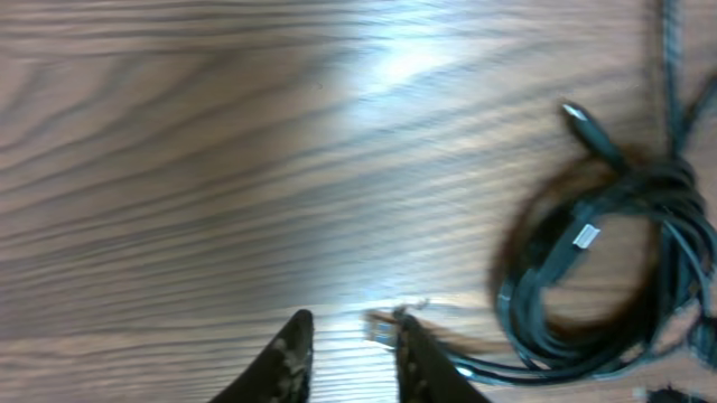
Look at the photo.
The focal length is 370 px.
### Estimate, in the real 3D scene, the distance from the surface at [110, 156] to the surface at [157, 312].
Somewhere around 3.0in.

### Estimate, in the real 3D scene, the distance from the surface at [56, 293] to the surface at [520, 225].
Somewhere around 8.7in.

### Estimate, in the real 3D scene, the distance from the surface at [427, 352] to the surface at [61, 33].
Somewhere around 6.5in.

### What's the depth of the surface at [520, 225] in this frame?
It's 7.1in away.

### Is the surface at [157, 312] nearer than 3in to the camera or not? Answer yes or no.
no

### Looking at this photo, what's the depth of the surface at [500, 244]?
Looks like 7.2in.

